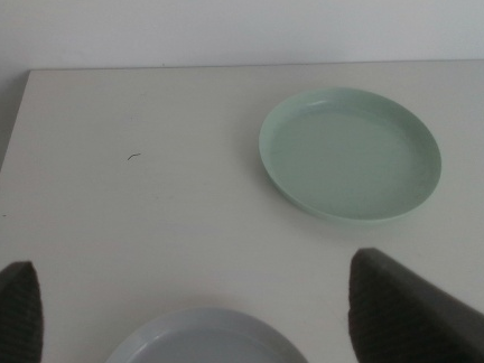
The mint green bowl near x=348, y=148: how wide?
19.1 centimeters.

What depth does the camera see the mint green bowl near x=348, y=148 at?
58.5 centimeters.

